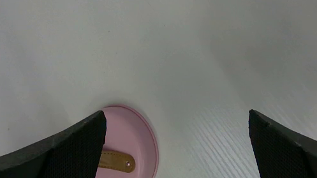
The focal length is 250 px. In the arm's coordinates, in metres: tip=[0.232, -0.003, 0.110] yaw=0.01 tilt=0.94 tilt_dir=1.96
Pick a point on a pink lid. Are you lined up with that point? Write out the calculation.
Pink lid: at (125, 151)
Where the gripper would land, going straight down: (223, 102)
Error right in the picture ~ -0.100 m
Error up in the picture ~ -0.054 m
Picture right, in the arm's axes = (cos(yaw), sin(yaw)) = (cos(0.01), sin(0.01)) = (1.000, 0.010)
Picture up, in the arm's axes = (-sin(yaw), cos(yaw)) = (-0.010, 1.000)
Move = error right * picture right + error up * picture up = -0.100 * (1.000, 0.010) + (-0.054) * (-0.010, 1.000) = (-0.099, -0.055) m
Target = tip + move = (0.232, -0.003) + (-0.099, -0.055) = (0.133, -0.058) m
Length of the move = sqrt((-0.099)**2 + (-0.055)**2) = 0.113 m
Lined up (within 0.02 m)? 0.113 >= 0.02, so no
